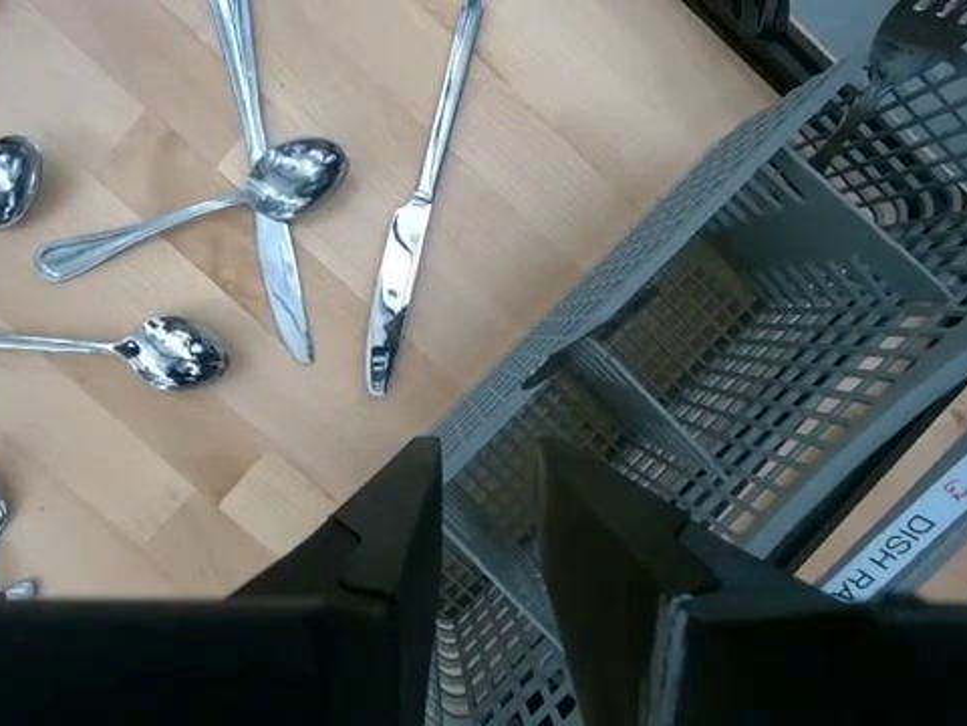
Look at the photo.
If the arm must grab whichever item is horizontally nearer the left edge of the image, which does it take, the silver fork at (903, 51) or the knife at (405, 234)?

The knife

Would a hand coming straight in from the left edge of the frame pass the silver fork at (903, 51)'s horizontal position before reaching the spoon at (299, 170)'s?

No

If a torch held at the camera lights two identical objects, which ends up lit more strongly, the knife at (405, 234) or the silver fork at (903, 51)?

The silver fork

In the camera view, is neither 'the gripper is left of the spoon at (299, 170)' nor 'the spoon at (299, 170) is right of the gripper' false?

No

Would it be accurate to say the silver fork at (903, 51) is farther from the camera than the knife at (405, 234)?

No

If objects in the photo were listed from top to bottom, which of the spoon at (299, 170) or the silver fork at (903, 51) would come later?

The spoon

